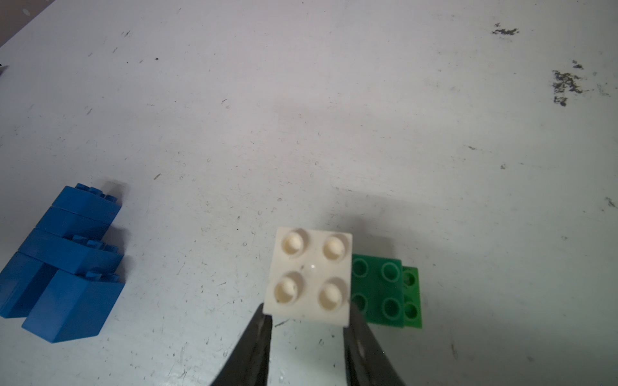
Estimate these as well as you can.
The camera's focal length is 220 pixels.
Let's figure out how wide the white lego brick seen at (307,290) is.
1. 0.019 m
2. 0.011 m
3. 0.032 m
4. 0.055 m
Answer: 3
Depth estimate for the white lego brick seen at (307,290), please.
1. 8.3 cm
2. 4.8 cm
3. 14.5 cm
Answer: 1
